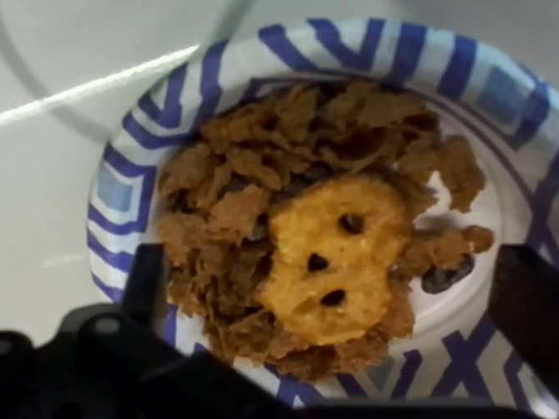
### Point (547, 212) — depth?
166 mm

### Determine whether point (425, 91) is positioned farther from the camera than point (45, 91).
nope

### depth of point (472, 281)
203 mm

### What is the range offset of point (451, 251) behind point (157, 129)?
38 mm

